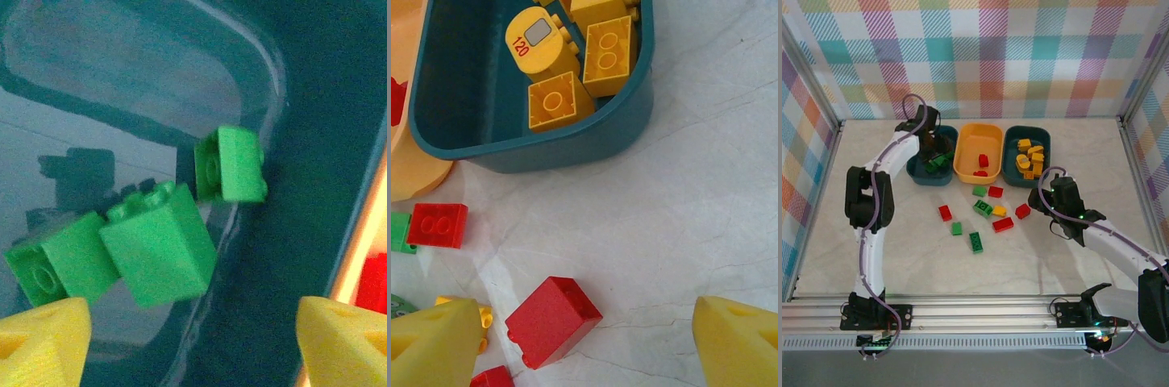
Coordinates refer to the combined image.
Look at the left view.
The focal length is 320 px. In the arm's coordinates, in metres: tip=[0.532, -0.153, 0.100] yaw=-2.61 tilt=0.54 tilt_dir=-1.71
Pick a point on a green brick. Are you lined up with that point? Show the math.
Green brick: at (159, 254)
Where the gripper would land: (164, 283)
Offset right in the picture ≈ -0.001 m
Offset up in the picture ≈ 0.011 m
Picture right, in the arm's axes = (cos(yaw), sin(yaw)) = (cos(-2.61), sin(-2.61)) = (-0.862, -0.507)
Picture up, in the arm's axes = (-sin(yaw), cos(yaw)) = (0.507, -0.862)
Move = offset right * picture right + offset up * picture up = -0.001 * (-0.862, -0.507) + 0.011 * (0.507, -0.862) = (0.006, -0.009) m
Target = tip + move = (0.532, -0.153) + (0.006, -0.009) = (0.538, -0.162) m
Distance to move = sqrt(0.006^2 + (-0.009)^2) = 0.011 m
Lined up (within 0.02 m)? 0.011 < 0.02, so yes
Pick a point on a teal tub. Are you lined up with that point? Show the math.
Teal tub: at (324, 161)
Where the gripper would land: (164, 283)
Offset right in the picture ≈ 0.070 m
Offset up in the picture ≈ 0.047 m
Picture right, in the arm's axes = (cos(yaw), sin(yaw)) = (cos(-2.61), sin(-2.61)) = (-0.862, -0.507)
Picture up, in the arm's axes = (-sin(yaw), cos(yaw)) = (0.507, -0.862)
Move = offset right * picture right + offset up * picture up = 0.070 * (-0.862, -0.507) + 0.047 * (0.507, -0.862) = (-0.037, -0.076) m
Target = tip + move = (0.532, -0.153) + (-0.037, -0.076) = (0.495, -0.229) m
Distance to move = sqrt((-0.037)^2 + (-0.076)^2) = 0.085 m
Lined up (within 0.02 m)? 0.085 >= 0.02, so no
